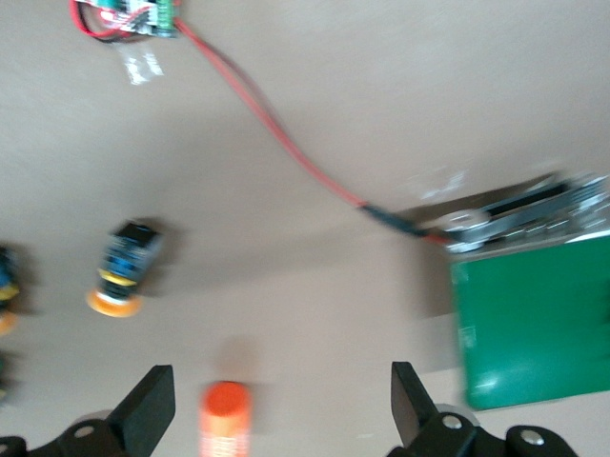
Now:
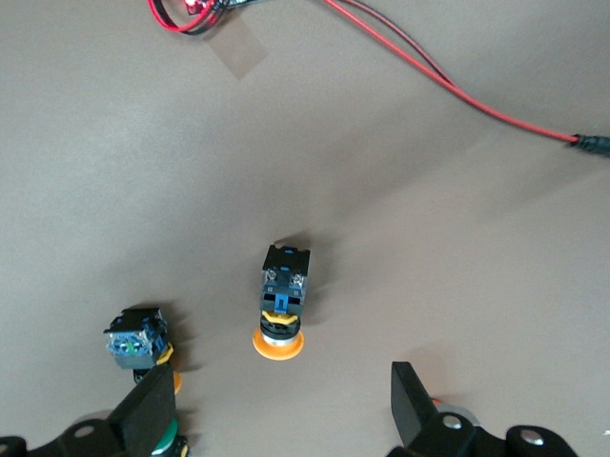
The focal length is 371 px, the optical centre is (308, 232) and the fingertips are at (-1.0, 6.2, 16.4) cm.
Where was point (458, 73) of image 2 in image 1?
[294, 130]
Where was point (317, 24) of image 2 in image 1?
[200, 68]
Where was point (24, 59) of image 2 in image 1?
out of view
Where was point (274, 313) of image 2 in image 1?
[114, 274]
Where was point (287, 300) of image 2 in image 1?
[128, 266]
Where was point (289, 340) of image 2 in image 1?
[122, 301]
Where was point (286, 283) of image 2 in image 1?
[131, 252]
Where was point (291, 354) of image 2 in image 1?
[121, 314]
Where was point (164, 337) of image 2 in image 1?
[11, 277]
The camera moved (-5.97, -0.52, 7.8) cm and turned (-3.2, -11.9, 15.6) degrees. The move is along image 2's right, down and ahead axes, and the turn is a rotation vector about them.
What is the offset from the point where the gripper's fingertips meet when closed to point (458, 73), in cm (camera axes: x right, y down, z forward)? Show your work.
Match in image 1: (294, 130)
Lens distortion: small
Without the rotation = (294, 130) rotated by (3.2, 11.9, -15.6) degrees = (340, 104)
Disparity in x = 340 − 458 = -118 px
Pixels from centre = 340 − 308 = 32 px
Depth = (focal length × move right − pixels from centre × move ahead) ÷ disparity = (371 × (-5.97) − 32 × 7.8) ÷ (-118) = (-2214.87 − 249.6) ÷ (-118) = -2464.47 ÷ (-118) = 20.9 cm
Right of the camera ≈ 8.6 cm
Down from the camera ≈ -9.0 cm
From the fingertips = (right, down, depth) − fingertips = (8.6, -9.0, 20.9) − (-1.0, 6.2, 16.4) = (9.6, -15.2, 4.5) cm
Between the fingers? no
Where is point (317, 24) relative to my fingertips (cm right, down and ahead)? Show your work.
Match in image 1: (200, 68)
Lens distortion: small
Without the rotation = (200, 68) rotated by (3.2, 11.9, -15.6) degrees = (236, 76)
Disparity in x = 236 − 317 = -81 px
Pixels from centre = 236 − 308 = -72 px
Depth = (focal length × move right − pixels from centre × move ahead) ÷ disparity = (371 × (-5.97) − (-72) × 7.8) ÷ (-81) = (-2214.87 − (-561.6)) ÷ (-81) = -1653.27 ÷ (-81) = 20.4 cm
Right of the camera ≈ 0.5 cm
Down from the camera ≈ -11.6 cm
From the fingertips = (right, down, depth) − fingertips = (0.5, -11.6, 20.4) − (-1.0, 6.2, 16.4) = (1.5, -17.8, 4.0) cm
Between the fingers? no
